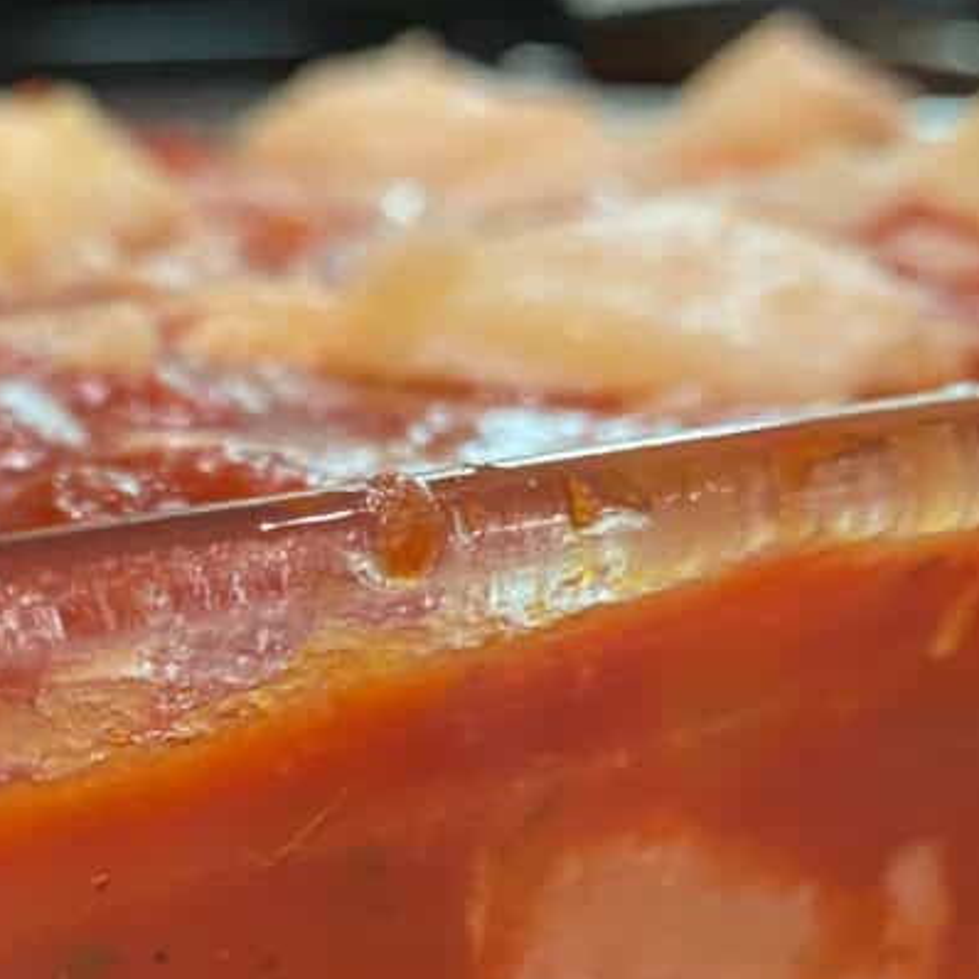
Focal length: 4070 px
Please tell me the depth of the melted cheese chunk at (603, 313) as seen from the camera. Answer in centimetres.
Depth: 23.0 cm.

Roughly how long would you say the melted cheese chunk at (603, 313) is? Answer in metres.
Probably 0.042 m.

